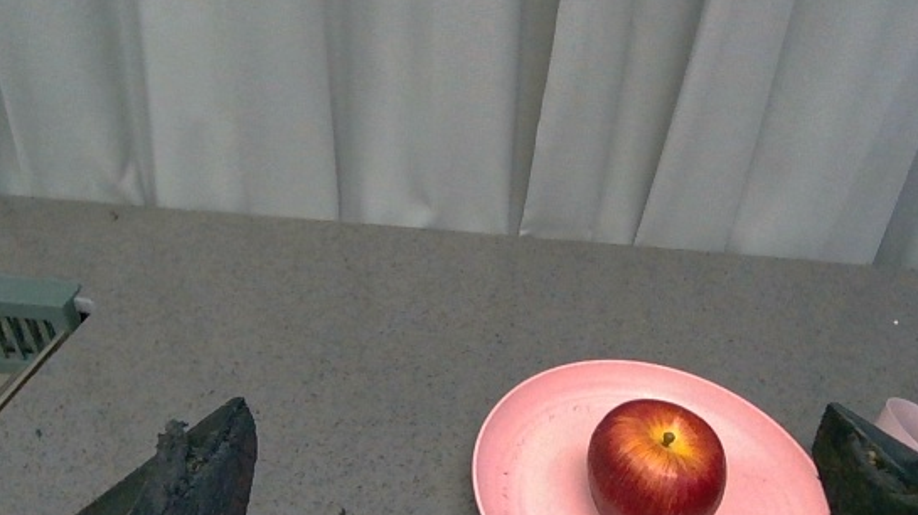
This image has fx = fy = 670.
Is the apple's pixel x-coordinate less than half the image width?
no
The apple should sit in the middle of the final image. Trimming is not allowed, only adding canvas: which side, right or left?
right
